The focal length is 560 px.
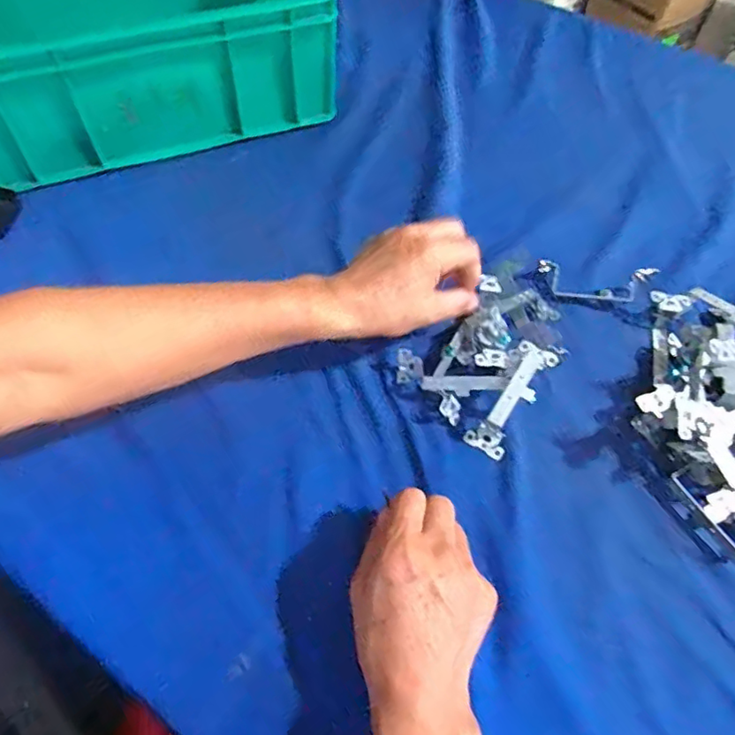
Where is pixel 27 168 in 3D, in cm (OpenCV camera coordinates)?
(-35.2, -20.7, 57.7)

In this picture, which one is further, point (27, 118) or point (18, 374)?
point (27, 118)

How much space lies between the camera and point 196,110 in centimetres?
60.7

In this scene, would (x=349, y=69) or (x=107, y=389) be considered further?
(x=349, y=69)

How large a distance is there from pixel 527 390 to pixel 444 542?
0.507 feet

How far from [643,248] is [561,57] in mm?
354

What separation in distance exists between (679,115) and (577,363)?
45.2 centimetres

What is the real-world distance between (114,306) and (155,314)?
0.025 m

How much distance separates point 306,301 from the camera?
0.410m

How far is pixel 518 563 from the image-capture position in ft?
1.436

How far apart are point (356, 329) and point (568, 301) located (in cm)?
23.2

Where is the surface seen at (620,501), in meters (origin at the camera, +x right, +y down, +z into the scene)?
(0.198, 0.105, 0.436)

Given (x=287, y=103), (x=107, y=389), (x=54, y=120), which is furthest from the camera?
(x=287, y=103)

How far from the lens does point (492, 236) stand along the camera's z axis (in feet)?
1.966

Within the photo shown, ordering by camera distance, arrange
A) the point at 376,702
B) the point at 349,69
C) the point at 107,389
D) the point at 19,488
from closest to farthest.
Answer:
the point at 376,702 → the point at 107,389 → the point at 19,488 → the point at 349,69

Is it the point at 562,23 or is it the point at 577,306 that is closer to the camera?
the point at 577,306

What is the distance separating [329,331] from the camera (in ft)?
1.375

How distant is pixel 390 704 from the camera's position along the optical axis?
30.8cm

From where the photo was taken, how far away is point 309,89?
638 millimetres

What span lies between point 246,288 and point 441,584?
240 millimetres

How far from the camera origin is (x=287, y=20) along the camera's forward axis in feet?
1.846

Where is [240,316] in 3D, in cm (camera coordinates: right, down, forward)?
(-8.9, -3.6, 39.2)

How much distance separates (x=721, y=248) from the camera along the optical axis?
0.585 meters
